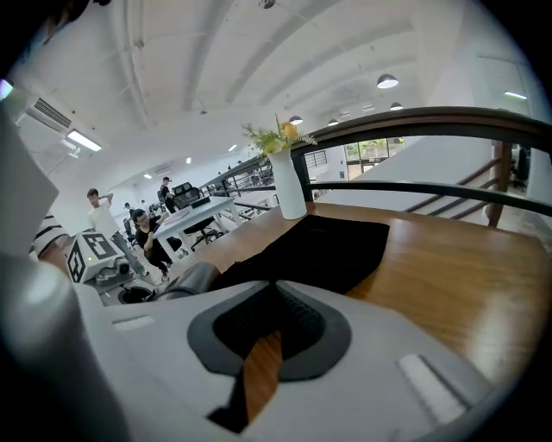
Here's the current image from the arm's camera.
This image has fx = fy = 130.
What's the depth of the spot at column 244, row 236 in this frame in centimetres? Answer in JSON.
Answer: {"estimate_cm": 46.4}
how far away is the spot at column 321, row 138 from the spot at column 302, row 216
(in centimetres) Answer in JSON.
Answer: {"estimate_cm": 32.8}
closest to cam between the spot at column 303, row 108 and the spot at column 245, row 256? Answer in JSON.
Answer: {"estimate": "spot at column 245, row 256"}
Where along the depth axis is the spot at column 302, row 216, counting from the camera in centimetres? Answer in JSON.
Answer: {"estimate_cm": 46.2}
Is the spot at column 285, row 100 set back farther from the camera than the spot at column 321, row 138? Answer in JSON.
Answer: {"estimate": true}
